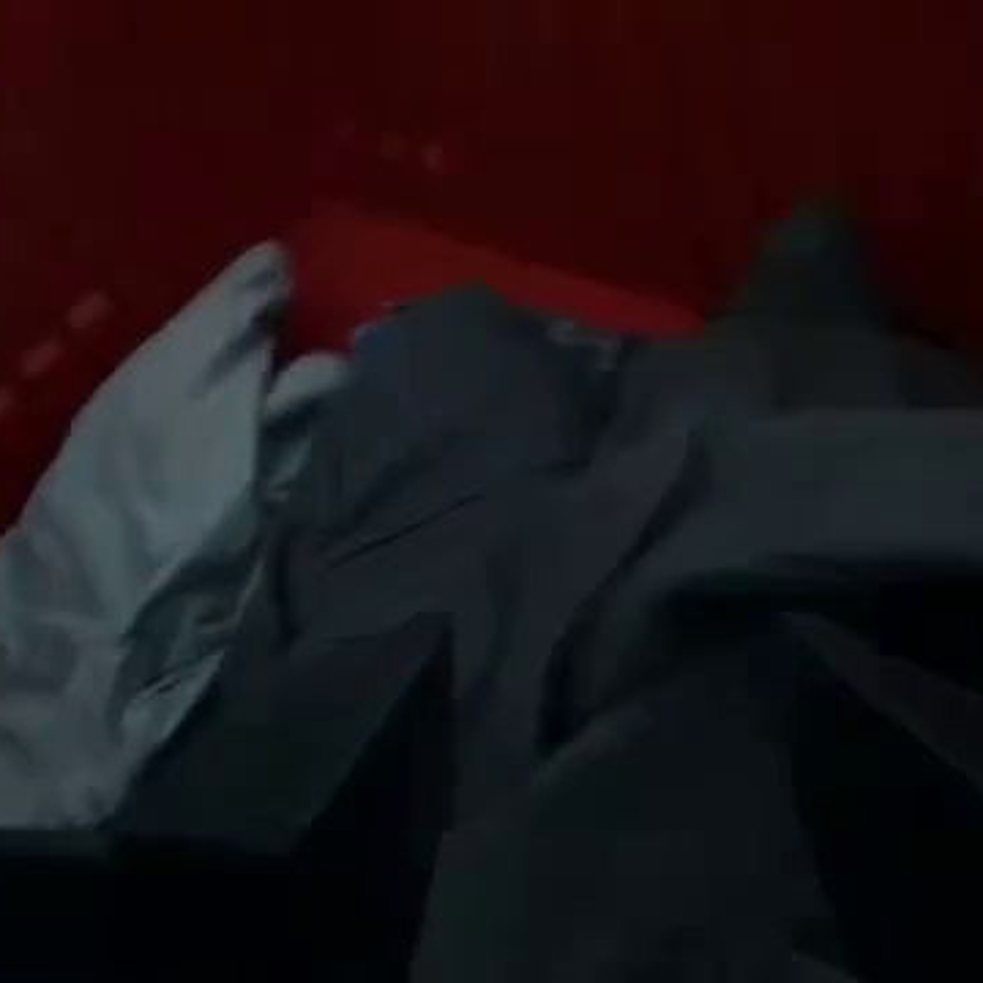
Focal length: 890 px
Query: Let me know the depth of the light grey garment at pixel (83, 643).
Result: About 12.9 inches
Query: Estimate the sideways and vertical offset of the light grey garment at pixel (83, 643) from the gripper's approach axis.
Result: 7.0 inches left; 4.4 inches down
